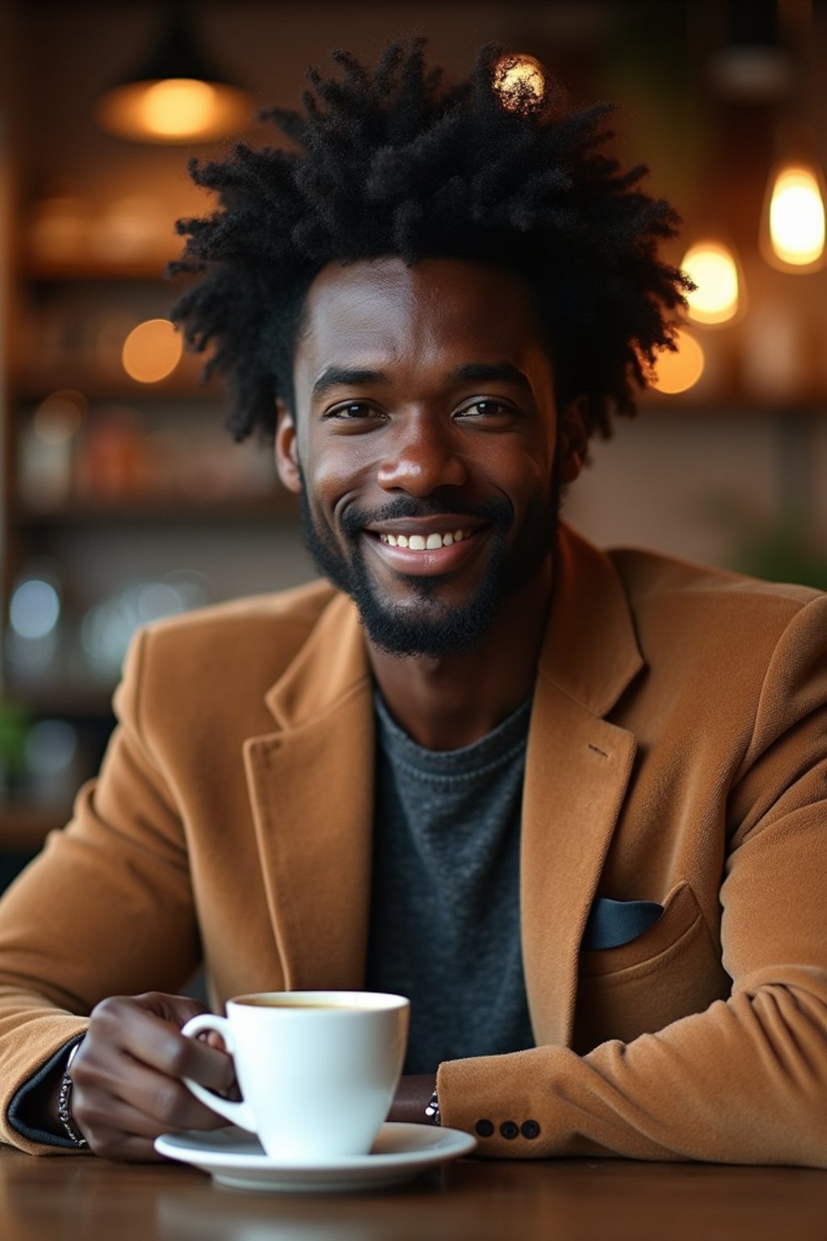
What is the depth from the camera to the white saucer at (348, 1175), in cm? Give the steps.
Opposite edges: (162, 1157), (476, 1145)
True span across the line of sight ≈ 12.1 cm
Apparent span = sqrt((476 - 162)^2 + (1157 - 1145)^2) = 314 px
Focal length ≈ 2920 px
Distance = focal length * true span / apparent span = 2920 * 12.1 / 314 = 112.5 cm
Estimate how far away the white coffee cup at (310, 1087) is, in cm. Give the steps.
Opposite edges: (184, 1079), (399, 1079)
True span across the line of sight ≈ 8.3 cm
Apparent span = 399 - 184 = 215 px
Distance = focal length * true span / apparent span = 2920 * 8.3 / 215 = 112.7 cm
